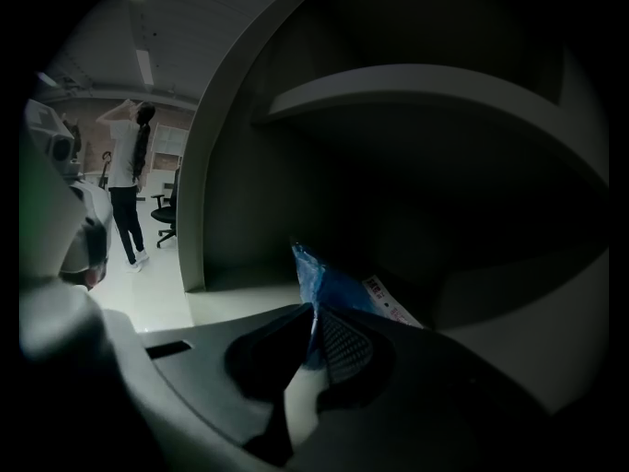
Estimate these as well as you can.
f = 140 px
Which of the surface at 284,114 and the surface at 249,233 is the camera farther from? the surface at 249,233
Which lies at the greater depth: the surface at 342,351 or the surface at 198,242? the surface at 198,242
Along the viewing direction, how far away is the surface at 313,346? roughly 0.100 metres
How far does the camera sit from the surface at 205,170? roughly 0.091 metres
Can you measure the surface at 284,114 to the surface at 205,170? roughly 0.081 metres
